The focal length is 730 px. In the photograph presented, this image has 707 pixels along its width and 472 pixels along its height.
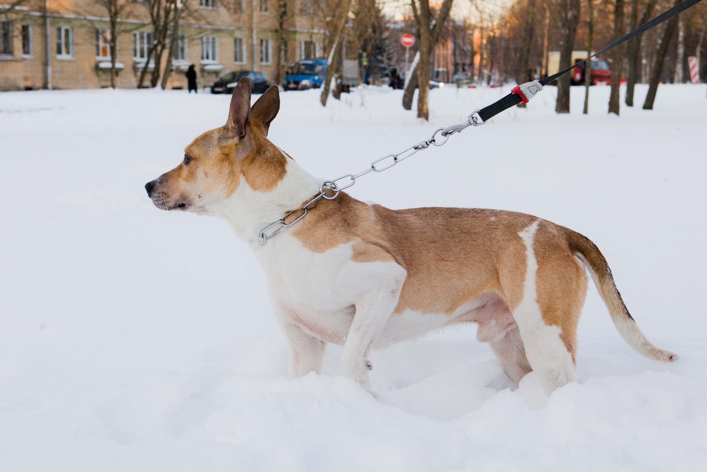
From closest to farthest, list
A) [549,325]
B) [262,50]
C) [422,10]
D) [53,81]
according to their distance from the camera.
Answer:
1. [549,325]
2. [422,10]
3. [53,81]
4. [262,50]

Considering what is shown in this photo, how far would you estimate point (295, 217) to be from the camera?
372 cm

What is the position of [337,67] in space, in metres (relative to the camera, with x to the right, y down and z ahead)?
(-0.90, -9.39, 40.95)

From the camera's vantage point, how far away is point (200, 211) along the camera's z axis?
3853 mm

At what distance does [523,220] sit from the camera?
3.91 meters

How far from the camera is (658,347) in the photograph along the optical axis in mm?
4447

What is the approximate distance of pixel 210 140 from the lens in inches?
150

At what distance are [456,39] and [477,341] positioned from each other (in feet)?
248

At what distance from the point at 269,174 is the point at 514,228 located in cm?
130

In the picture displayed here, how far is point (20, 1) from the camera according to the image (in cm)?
3515

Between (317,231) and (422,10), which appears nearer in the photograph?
(317,231)

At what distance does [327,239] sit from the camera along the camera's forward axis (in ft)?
12.0

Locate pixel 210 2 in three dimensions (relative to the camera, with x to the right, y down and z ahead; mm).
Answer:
(-10485, -17065, 53733)

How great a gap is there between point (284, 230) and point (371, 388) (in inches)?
41.6

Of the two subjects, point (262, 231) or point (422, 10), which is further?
point (422, 10)

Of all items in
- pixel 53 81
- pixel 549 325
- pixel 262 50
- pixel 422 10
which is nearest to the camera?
pixel 549 325

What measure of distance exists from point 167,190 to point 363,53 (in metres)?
54.6

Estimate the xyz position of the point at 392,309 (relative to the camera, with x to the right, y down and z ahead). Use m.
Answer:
(0.19, 0.37, 3.66)

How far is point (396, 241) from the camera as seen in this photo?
3.84m

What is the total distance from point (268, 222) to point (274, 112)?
2.10ft

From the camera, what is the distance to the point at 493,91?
42.5m

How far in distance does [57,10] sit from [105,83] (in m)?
5.35

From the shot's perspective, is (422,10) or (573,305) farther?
(422,10)
